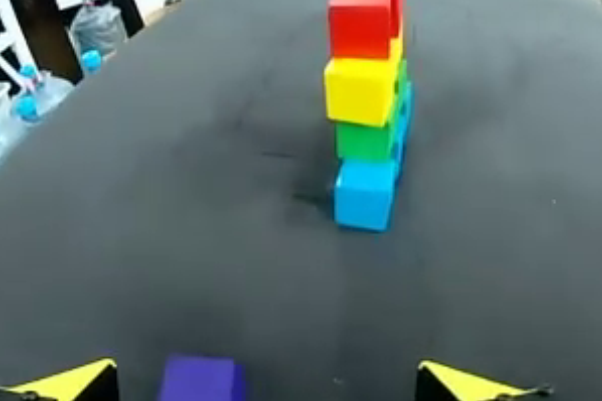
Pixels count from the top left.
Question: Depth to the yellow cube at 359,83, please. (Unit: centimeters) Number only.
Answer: 19.8

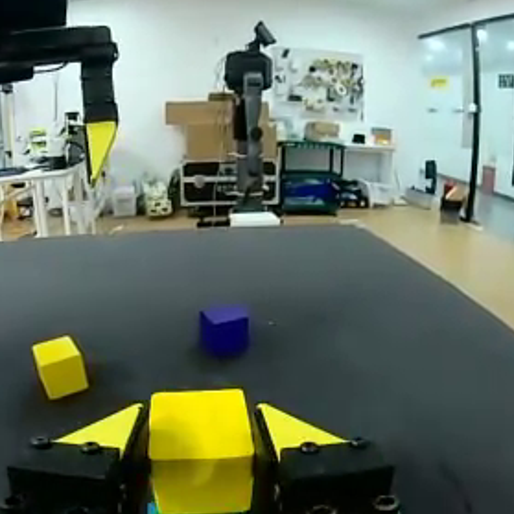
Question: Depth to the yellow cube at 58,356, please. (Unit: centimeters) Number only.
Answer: 24.9

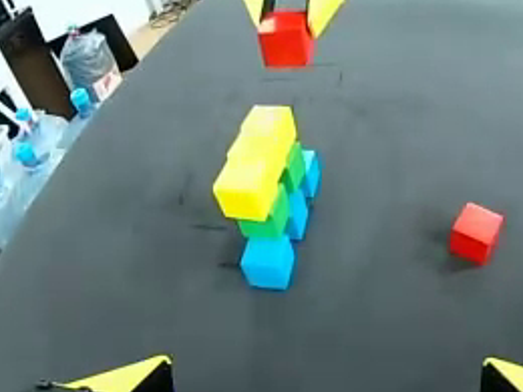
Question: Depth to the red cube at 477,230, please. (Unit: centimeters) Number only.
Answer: 29.6

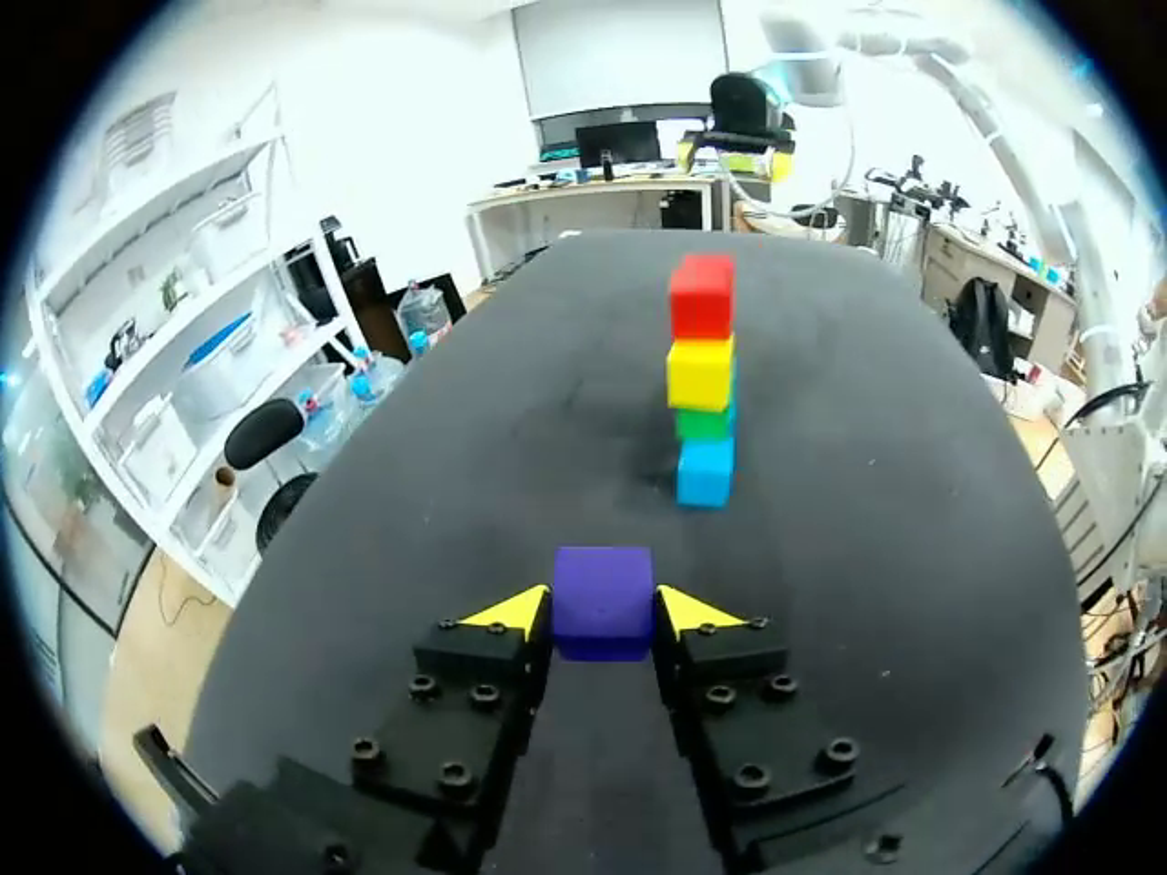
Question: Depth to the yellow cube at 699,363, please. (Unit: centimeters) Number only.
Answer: 18.4

